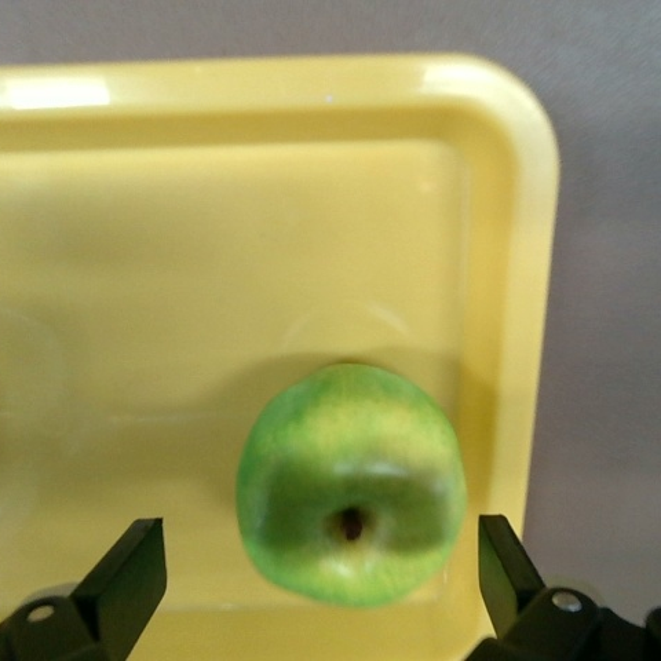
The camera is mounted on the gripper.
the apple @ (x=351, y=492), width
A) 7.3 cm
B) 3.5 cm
A
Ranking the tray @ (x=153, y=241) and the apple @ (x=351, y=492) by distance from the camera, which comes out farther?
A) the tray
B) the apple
A
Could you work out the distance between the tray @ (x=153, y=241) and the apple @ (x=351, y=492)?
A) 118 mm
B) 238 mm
A
